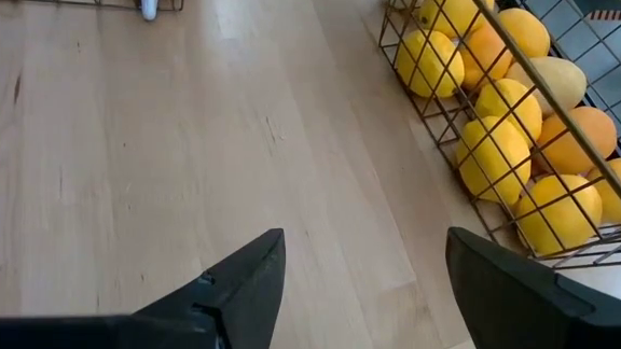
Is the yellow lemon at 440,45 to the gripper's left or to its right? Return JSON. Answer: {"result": "right"}
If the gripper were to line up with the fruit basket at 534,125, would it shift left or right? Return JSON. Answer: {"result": "right"}
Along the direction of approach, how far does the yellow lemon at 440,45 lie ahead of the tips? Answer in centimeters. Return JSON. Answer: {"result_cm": 22.7}
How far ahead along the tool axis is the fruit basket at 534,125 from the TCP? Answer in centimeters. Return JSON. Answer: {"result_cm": 18.7}
